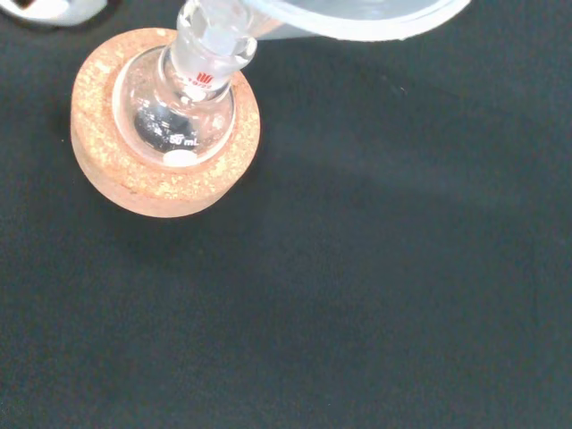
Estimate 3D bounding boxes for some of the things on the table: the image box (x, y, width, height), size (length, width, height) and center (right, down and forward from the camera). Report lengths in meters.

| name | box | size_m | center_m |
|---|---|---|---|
| cork ring stand | [71, 29, 189, 188] | [0.076, 0.071, 0.033] | [-0.055, -0.035, 0.240] |

